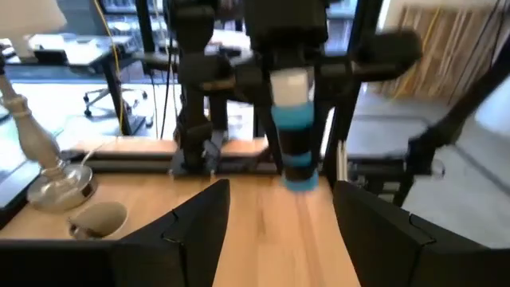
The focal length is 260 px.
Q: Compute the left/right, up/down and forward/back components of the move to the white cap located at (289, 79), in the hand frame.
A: 1.2 centimetres to the right, 3.8 centimetres up and 8.9 centimetres forward, relative to the hand.
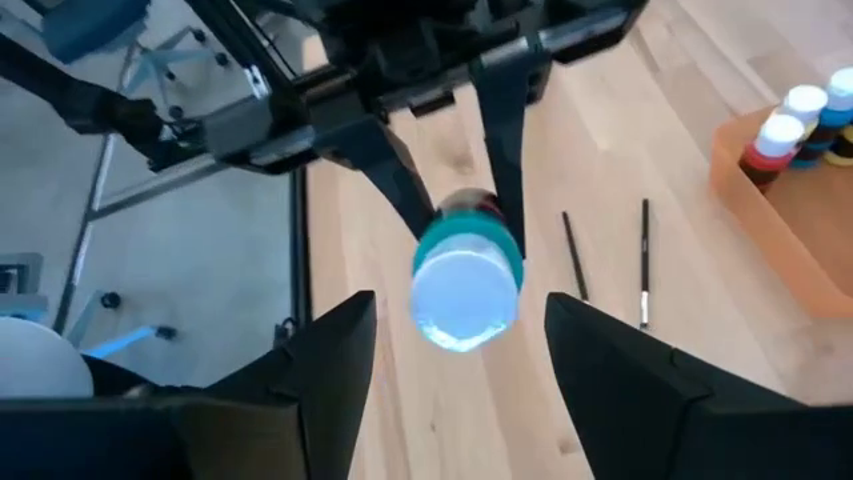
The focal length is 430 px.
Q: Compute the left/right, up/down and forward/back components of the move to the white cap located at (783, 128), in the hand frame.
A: 27.5 centimetres to the right, 1.7 centimetres up and 25.5 centimetres forward, relative to the hand.
